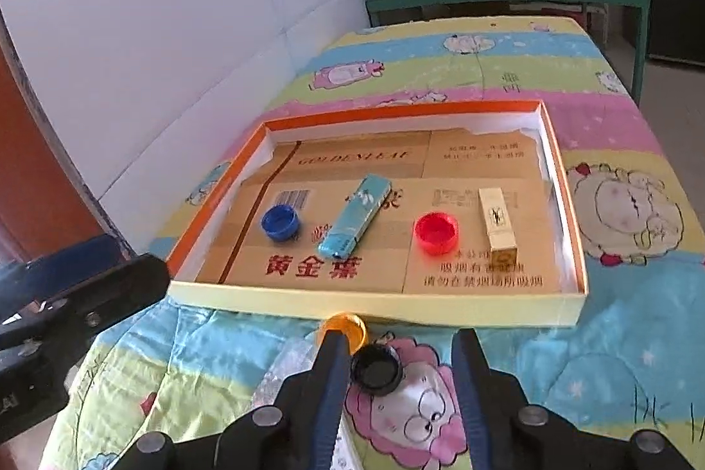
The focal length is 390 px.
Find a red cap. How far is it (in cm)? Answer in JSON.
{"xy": [437, 232], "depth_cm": 28.7}
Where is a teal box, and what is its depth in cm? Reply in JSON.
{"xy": [357, 215], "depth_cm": 29.8}
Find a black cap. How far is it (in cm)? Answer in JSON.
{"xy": [376, 368], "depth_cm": 21.6}
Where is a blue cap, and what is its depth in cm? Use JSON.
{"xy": [280, 220], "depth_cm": 31.7}
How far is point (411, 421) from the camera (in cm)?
19.8
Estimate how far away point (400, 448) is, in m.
0.188
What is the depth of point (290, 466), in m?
0.067
